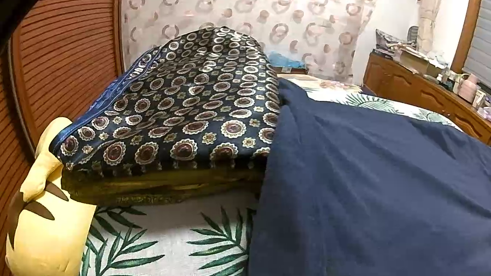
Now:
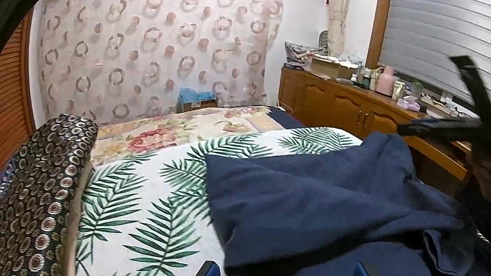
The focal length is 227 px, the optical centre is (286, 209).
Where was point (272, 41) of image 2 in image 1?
[364, 26]
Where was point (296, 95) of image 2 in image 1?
[381, 83]
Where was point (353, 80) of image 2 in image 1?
[439, 79]
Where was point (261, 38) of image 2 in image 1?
[355, 21]
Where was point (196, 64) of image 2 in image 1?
[289, 32]
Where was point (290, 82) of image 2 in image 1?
[377, 69]
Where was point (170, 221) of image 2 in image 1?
hidden
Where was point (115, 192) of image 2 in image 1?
hidden
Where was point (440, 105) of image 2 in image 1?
out of view
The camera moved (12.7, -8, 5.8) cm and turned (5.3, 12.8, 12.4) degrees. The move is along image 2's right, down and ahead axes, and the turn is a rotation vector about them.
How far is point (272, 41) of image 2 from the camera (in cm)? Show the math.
In image 1: (364, 26)
Lens distortion: too large to triangulate
Estimated depth: about 161.3 cm
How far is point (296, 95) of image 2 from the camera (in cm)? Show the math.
In image 1: (381, 83)
Lens distortion: too large to triangulate
Estimated depth: about 181.9 cm
